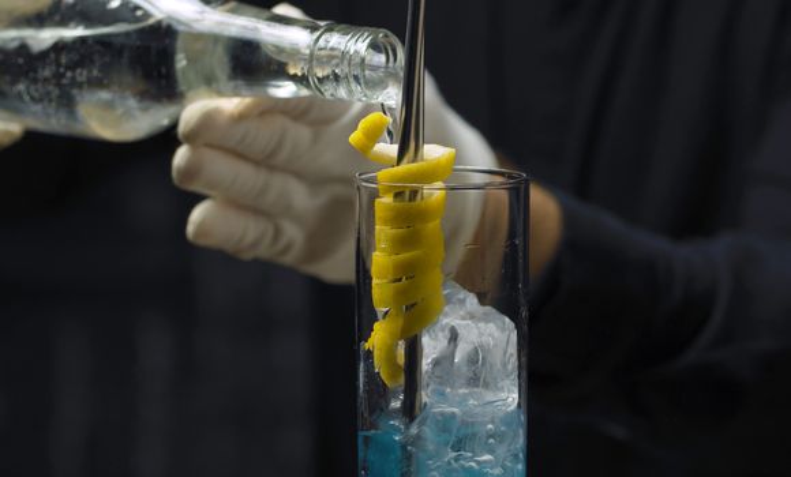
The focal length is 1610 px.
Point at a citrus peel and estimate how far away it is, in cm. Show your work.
Pixel: (404, 244)
Edges: (387, 119), (398, 383)
Size in the image = √((398 - 387)² + (383 - 119)²) = 264 px
Actual size ≈ 8.9 cm
Distance = focal length · actual size / size in the image = 1610 · 8.9 / 264 = 54.3 cm
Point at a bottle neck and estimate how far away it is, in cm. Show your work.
Pixel: (356, 64)
Edges: (311, 53), (401, 74)
Size in the image = √((401 - 311)² + (74 - 53)²) = 92 px
Actual size ≈ 3.4 cm
Distance = focal length · actual size / size in the image = 1610 · 3.4 / 92 = 59.5 cm
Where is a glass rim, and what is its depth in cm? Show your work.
Pixel: (450, 186)
Edges: (356, 181), (528, 179)
Size in the image = √((528 - 356)² + (181 - 179)²) = 172 px
Actual size ≈ 5.9 cm
Distance = focal length · actual size / size in the image = 1610 · 5.9 / 172 = 55.2 cm
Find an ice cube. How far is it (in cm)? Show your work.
Pixel: (471, 350)
Edges: (445, 285), (490, 401)
Size in the image = √((490 - 445)² + (401 - 285)²) = 124 px
Actual size ≈ 4.3 cm
Distance = focal length · actual size / size in the image = 1610 · 4.3 / 124 = 55.8 cm
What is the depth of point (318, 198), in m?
0.82
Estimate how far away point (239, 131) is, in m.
0.73
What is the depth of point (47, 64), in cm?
70.0
